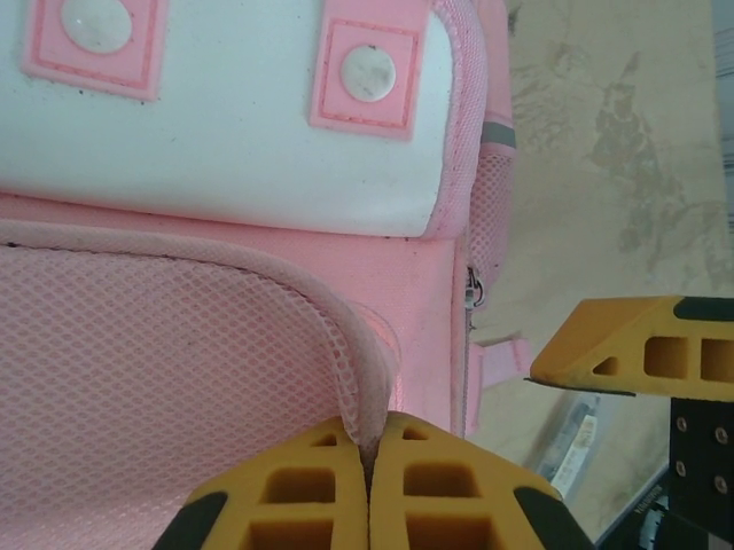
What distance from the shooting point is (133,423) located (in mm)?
85

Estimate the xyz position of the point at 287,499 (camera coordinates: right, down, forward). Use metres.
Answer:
(-0.012, 0.037, 0.073)

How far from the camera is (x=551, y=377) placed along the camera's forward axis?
12.0 centimetres

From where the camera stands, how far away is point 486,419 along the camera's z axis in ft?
1.02

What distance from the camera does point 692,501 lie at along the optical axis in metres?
0.16

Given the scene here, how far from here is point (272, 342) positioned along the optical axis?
87 millimetres

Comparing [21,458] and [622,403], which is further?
[622,403]

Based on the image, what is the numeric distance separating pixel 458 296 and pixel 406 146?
0.04 metres

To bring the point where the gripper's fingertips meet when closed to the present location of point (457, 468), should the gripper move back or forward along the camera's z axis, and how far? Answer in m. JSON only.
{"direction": "back", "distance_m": 0.023}

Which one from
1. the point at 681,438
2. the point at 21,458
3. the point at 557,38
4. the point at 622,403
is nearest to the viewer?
the point at 21,458

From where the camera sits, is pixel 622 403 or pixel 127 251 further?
pixel 622 403

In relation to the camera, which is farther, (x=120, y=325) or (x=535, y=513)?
(x=120, y=325)

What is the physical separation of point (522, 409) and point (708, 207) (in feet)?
1.11

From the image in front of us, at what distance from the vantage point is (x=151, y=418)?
3.37 inches

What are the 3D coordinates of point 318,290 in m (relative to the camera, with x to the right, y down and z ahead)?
(-0.008, 0.003, 0.083)

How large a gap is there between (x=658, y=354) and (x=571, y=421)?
0.26 meters

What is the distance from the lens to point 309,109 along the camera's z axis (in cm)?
10.1

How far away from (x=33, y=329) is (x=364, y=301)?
7.0 cm

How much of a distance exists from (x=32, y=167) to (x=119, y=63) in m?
0.03

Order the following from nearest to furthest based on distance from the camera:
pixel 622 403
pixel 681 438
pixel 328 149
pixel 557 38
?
pixel 328 149, pixel 681 438, pixel 557 38, pixel 622 403

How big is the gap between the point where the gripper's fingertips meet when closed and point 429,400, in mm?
35

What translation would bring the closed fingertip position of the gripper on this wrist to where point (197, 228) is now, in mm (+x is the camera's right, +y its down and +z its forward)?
(-40, -45, 12)

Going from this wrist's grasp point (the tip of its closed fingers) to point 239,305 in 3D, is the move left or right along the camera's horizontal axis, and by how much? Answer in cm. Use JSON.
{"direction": "left", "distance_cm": 2.5}

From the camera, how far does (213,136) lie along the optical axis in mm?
97

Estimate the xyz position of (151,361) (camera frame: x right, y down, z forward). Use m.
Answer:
(-0.040, 0.017, 0.085)

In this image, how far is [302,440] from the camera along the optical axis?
0.260ft

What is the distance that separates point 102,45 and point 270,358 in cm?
7.0
